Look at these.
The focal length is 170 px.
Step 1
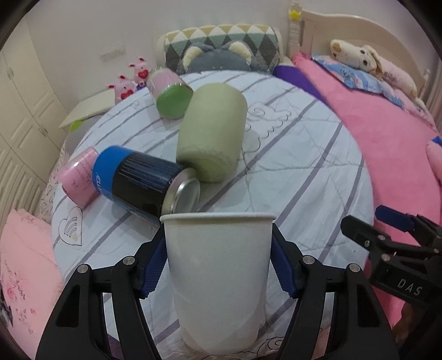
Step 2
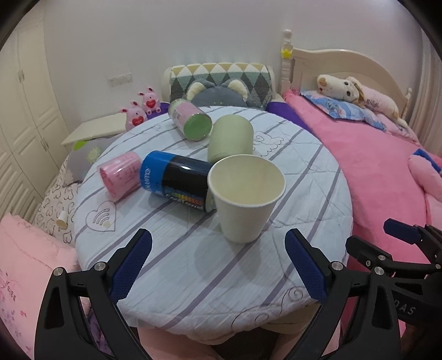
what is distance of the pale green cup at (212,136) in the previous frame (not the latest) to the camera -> 15.3 cm or so.
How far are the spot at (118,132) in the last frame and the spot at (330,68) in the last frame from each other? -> I get 163.3 cm.
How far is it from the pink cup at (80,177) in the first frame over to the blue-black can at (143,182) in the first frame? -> About 11.4 cm apart.
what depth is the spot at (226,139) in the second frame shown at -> Maybe 24.5 cm.
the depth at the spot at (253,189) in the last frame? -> I'd estimate 18.9 cm.
